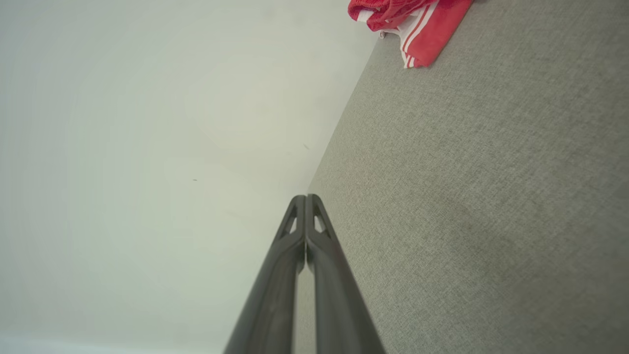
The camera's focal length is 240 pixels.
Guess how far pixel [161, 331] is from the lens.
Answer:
92.7 cm
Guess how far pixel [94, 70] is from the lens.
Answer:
48.8 cm
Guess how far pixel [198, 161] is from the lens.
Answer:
61.2 cm
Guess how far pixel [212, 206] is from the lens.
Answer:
68.0 cm
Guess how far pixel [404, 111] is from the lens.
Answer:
25.4 cm
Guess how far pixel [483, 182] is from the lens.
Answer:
15.3 cm
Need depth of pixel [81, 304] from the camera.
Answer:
70.8 cm
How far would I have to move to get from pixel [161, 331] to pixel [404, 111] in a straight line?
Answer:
115.2 cm
